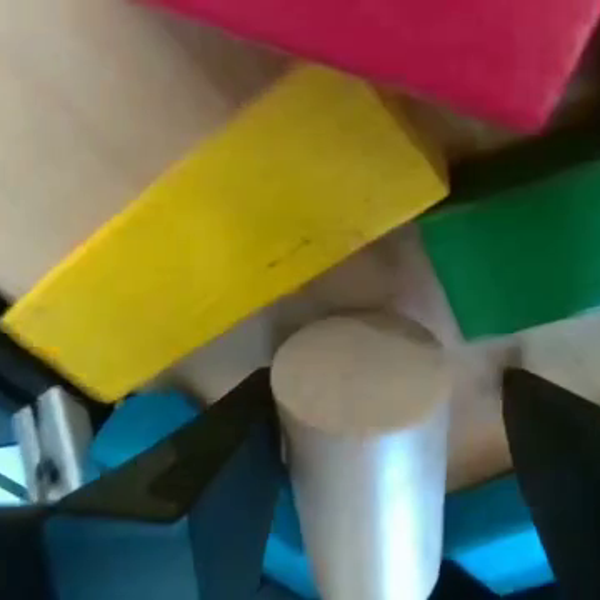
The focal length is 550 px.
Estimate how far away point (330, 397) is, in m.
0.086
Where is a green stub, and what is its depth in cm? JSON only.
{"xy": [584, 222], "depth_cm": 7.3}
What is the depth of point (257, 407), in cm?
8.4
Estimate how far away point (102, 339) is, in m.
0.096
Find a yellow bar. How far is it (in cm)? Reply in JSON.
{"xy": [314, 175], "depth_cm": 7.3}
